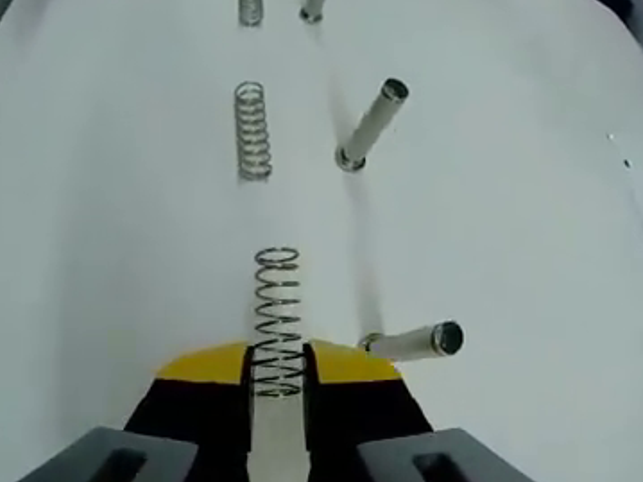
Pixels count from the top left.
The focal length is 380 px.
(1) distance camera the spot at pixel (301, 233)
I need it in centimetres. Return JSON.
Solution: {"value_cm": 17.4}
(2) depth of the spot at pixel (441, 425)
I need it in centimetres. Return JSON.
Solution: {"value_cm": 16.3}
(3) From the viewpoint of this shot, is the spot at pixel (391, 111) under 30cm away? Return JSON.
Solution: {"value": true}
(4) i need the depth for the spot at pixel (274, 144)
I need it in centimetres. Return JSON.
Solution: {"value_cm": 18.7}
